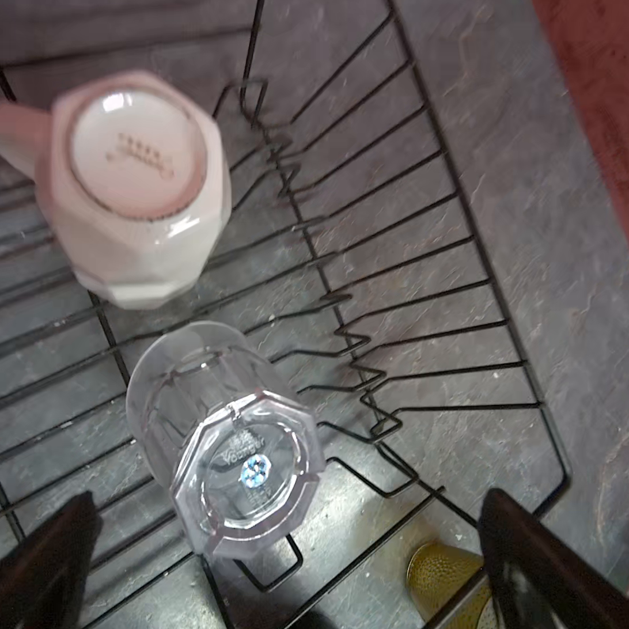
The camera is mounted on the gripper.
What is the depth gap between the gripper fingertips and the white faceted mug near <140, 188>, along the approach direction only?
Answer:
7.5 centimeters.
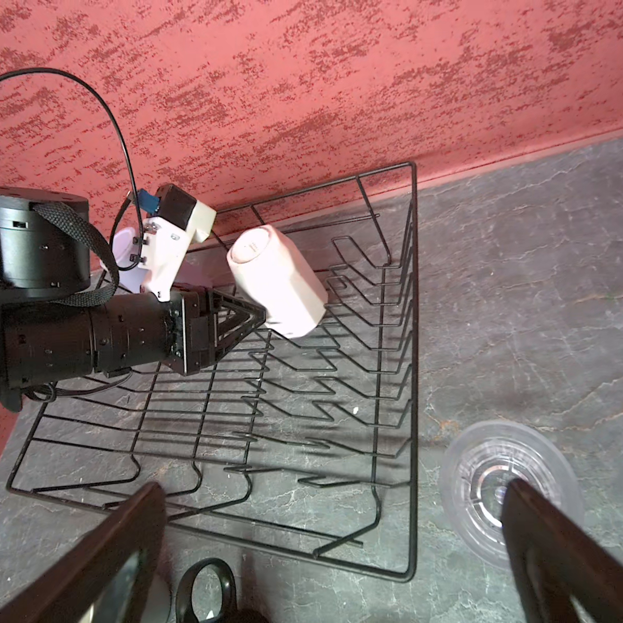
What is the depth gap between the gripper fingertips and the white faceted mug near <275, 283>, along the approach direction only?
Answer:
26.4 centimeters.
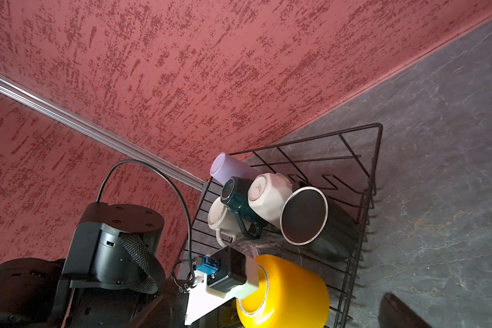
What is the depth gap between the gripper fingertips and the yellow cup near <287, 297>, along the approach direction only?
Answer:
9.1 centimeters.
